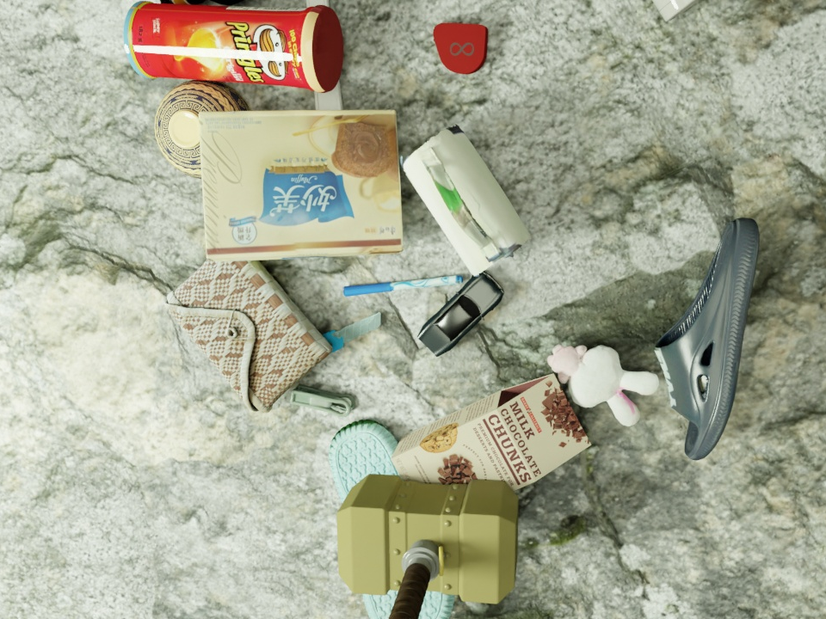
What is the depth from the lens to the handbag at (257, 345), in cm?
92.7
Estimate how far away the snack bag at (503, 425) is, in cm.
91.5
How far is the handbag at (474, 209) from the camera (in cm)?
80.9
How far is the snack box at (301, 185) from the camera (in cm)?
84.6
